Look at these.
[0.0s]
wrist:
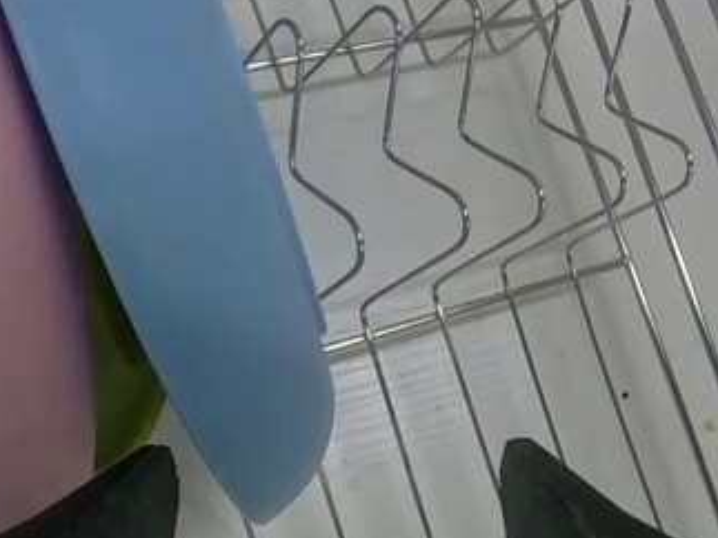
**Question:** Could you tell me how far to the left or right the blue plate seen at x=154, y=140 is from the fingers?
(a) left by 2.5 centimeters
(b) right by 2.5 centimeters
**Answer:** a

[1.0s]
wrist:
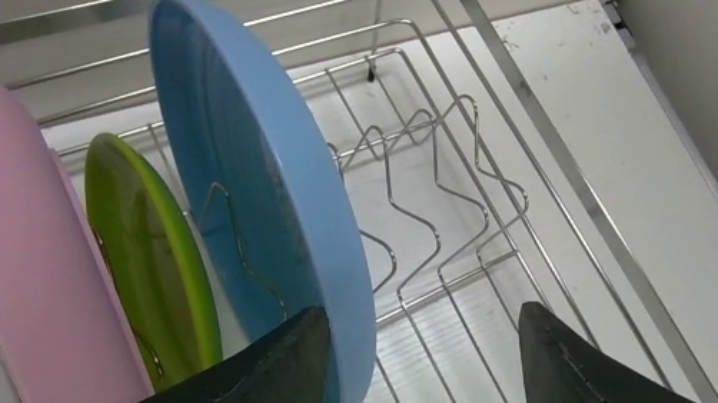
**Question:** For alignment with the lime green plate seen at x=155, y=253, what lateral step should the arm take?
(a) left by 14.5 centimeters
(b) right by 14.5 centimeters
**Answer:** a

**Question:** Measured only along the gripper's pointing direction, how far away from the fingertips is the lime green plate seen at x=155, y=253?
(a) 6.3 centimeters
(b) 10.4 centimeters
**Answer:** b

